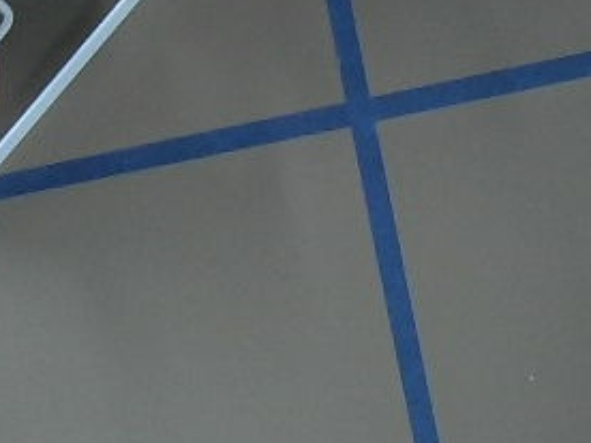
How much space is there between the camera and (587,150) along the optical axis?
38.5 cm

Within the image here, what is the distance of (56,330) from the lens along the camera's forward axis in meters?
0.394

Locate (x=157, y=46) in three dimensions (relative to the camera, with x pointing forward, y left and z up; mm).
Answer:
(393, 54, 69)

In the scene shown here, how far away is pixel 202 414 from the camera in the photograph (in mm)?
391

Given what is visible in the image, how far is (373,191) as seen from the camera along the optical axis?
0.389 meters

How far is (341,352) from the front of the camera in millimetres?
389

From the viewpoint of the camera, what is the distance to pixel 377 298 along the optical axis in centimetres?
38.8

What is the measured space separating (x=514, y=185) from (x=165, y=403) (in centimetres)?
16.1

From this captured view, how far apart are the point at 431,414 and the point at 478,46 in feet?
0.476

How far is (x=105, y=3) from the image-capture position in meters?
0.393

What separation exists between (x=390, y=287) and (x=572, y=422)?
0.287 feet

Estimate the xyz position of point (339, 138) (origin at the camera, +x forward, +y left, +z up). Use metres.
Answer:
(0.390, -0.017, 0.033)

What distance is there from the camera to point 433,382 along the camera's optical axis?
38.7 cm

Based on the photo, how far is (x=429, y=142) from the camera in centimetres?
38.8

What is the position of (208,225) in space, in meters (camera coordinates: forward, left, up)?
(0.392, 0.034, -0.002)

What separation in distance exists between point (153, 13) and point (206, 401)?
15.4 centimetres

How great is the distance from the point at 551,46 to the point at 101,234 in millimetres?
191

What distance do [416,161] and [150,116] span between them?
0.106m
